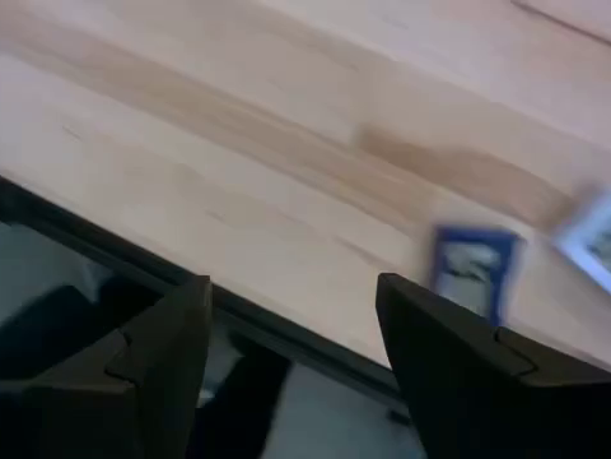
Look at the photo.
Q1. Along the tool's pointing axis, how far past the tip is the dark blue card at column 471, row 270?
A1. 0.080 meters

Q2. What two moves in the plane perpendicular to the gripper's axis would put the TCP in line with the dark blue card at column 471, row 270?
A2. Right 0.087 meters and down 0.031 meters

